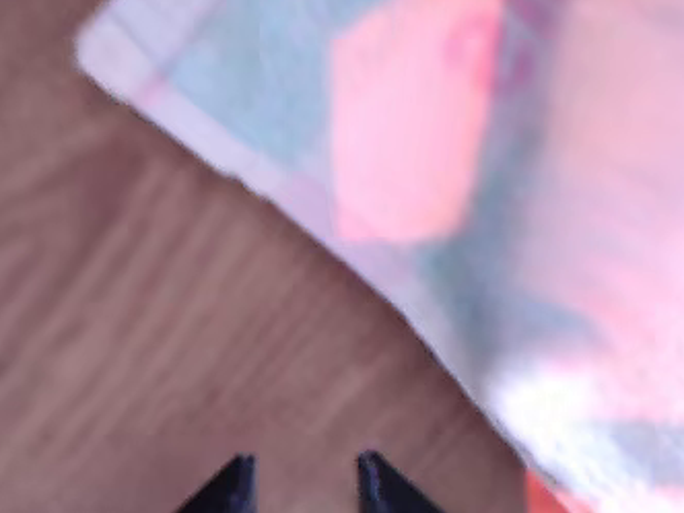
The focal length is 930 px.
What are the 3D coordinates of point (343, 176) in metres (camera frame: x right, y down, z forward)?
(0.000, -0.013, 0.157)

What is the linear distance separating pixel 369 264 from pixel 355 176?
1.5cm

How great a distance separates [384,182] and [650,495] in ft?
0.216

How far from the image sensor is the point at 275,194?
0.512 ft

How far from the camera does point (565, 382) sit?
0.501 ft

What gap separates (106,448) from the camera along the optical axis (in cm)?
15.6

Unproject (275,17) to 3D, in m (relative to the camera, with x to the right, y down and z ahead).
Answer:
(-0.011, -0.040, 0.156)

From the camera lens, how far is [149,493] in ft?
0.511

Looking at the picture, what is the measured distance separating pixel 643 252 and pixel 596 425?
2.9 centimetres

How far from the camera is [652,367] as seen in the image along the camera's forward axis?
15.4cm

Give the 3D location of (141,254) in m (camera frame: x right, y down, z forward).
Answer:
(-0.034, 0.000, 0.156)

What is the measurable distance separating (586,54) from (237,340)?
0.245 ft

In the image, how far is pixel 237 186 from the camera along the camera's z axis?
0.157 m

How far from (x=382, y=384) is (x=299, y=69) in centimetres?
5.5

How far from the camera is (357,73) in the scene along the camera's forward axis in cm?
15.7

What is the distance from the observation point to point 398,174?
0.157 metres

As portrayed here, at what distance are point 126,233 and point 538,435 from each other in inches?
2.97

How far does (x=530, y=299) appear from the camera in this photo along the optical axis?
0.507 ft
